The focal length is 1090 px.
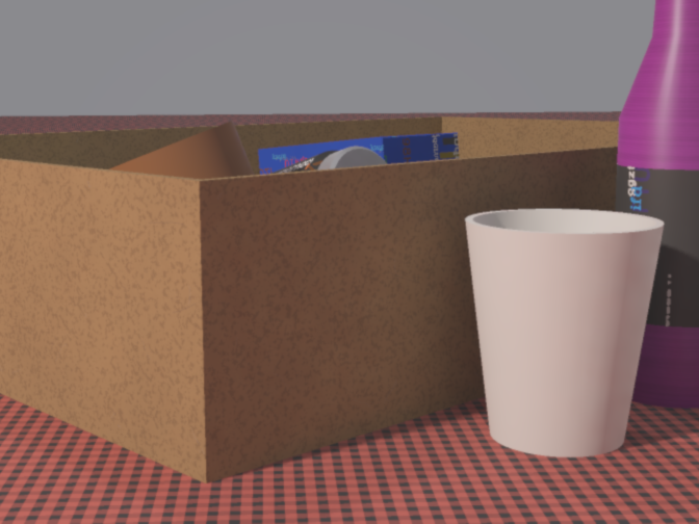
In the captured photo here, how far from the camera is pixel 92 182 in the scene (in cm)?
46.5

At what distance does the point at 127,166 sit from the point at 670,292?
0.27 metres

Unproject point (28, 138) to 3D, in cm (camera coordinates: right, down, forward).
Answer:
(-23.3, -9.0, 78.5)

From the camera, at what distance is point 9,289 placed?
0.53 meters

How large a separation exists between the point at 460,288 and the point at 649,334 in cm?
9.4

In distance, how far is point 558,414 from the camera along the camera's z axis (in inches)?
17.96

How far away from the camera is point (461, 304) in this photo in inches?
20.77

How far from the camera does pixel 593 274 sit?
438 millimetres

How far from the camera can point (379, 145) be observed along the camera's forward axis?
2.385 ft

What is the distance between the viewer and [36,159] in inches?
31.18

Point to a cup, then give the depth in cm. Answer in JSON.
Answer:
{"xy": [561, 323], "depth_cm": 44.5}

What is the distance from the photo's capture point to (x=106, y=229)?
46.1cm

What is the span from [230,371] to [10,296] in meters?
0.16

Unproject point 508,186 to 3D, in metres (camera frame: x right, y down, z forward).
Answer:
(0.079, -0.037, 0.542)
